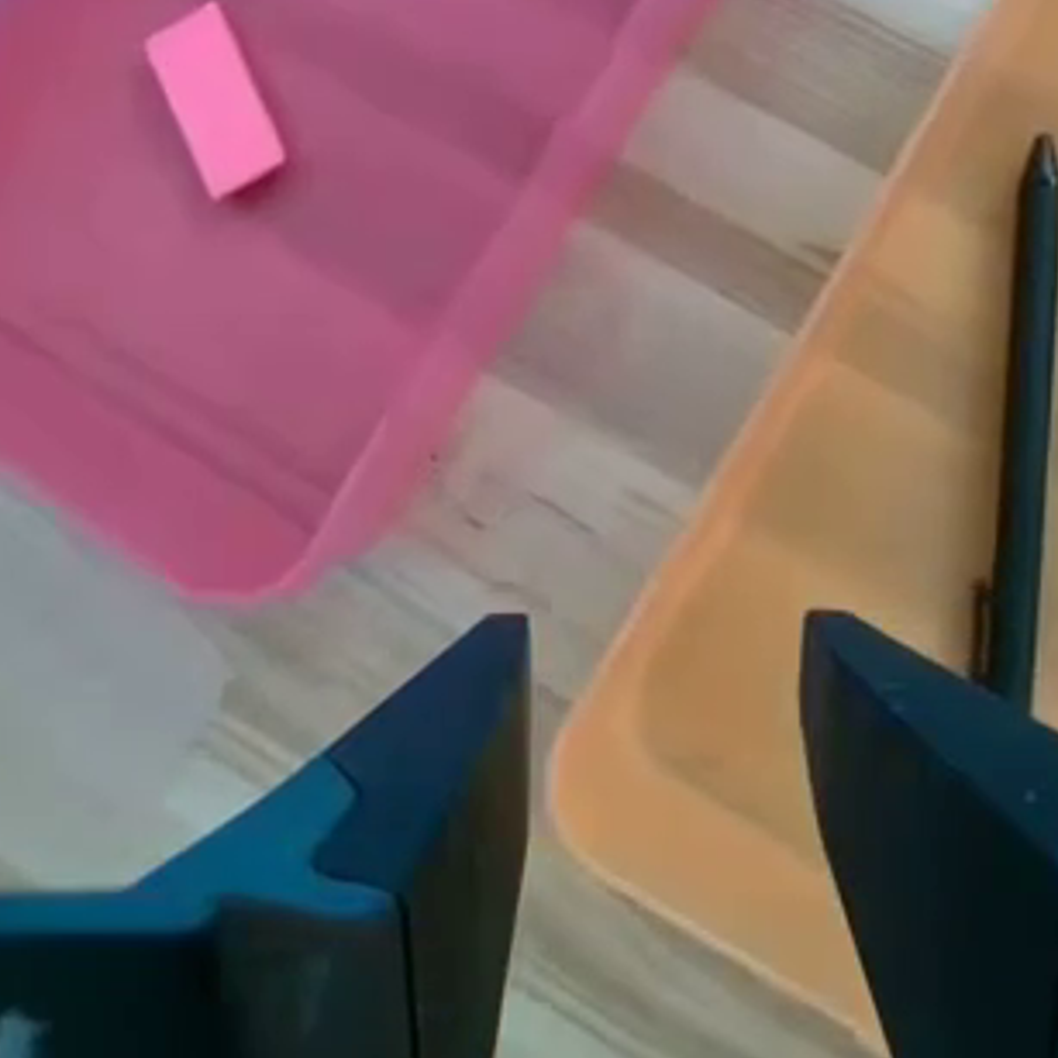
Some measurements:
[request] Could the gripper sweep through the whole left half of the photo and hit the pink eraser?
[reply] Yes
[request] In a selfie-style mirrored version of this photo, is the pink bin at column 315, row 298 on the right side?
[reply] Yes
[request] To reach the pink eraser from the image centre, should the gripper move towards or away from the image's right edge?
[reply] Away from
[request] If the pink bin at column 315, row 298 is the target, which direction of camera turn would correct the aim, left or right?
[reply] Left
